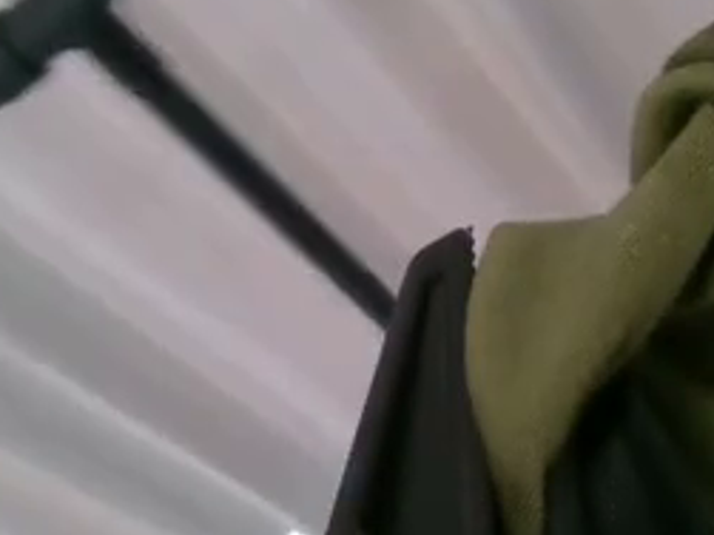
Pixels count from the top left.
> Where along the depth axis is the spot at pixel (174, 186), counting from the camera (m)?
1.2 meters
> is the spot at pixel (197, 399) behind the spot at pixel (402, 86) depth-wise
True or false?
true
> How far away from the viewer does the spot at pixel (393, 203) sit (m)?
1.3 meters
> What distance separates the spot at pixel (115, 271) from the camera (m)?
1.3 meters
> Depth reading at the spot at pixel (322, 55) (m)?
1.1 meters
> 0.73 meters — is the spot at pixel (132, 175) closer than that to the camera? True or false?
false
